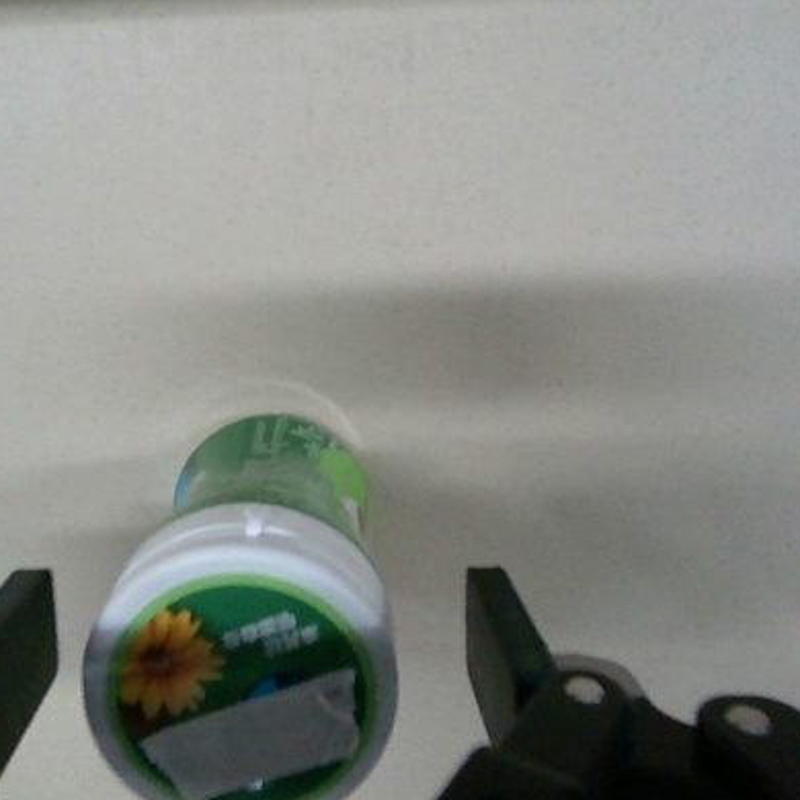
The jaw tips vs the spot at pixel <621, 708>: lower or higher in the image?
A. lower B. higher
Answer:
B.
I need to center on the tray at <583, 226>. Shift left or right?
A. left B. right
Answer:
B.
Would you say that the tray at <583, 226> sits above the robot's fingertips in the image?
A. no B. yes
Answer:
B.
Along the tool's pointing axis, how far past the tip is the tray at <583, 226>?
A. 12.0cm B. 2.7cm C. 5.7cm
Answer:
C.
